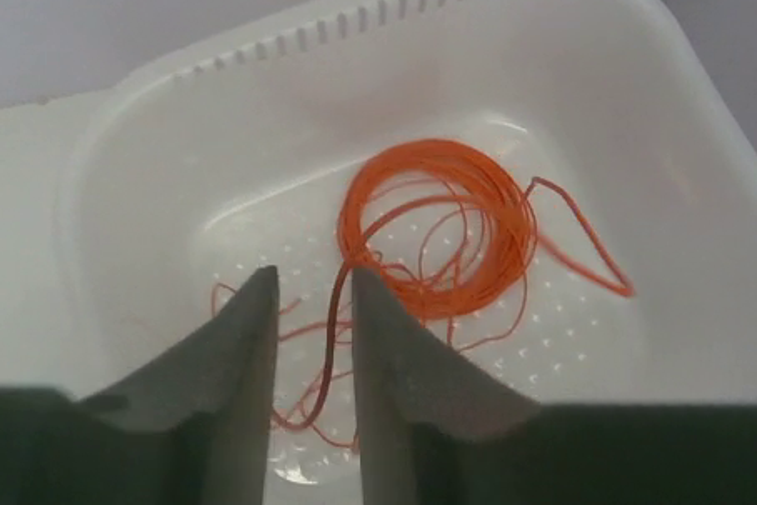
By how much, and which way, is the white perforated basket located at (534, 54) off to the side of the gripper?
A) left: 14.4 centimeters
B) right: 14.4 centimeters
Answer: B
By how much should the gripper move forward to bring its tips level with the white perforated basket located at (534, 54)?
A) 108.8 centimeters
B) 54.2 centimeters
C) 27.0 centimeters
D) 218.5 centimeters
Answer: C
